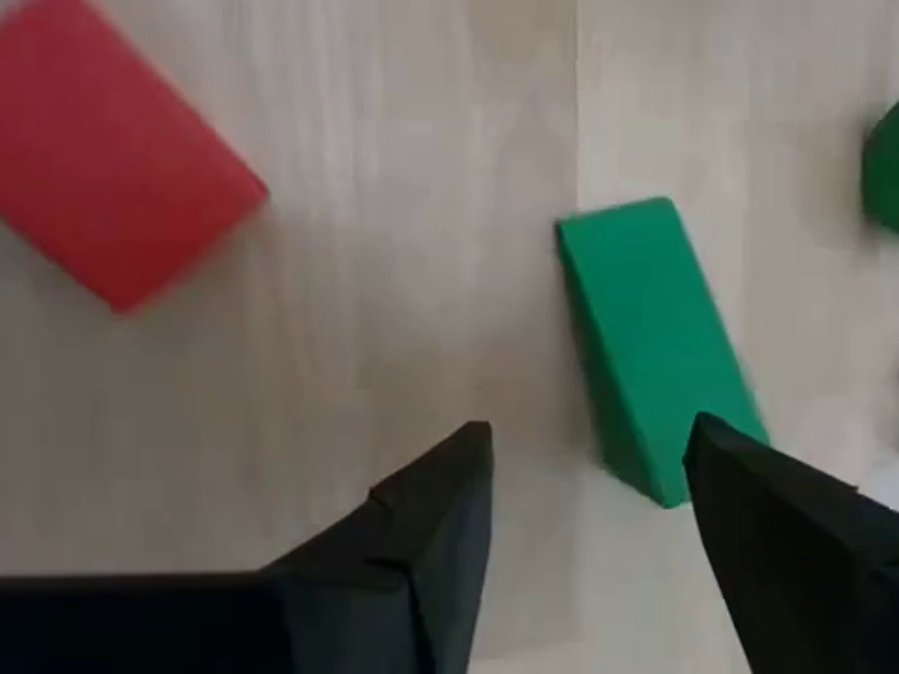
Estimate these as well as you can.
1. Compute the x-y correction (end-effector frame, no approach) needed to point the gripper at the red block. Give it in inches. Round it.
Left 3 inches, then up 2 inches
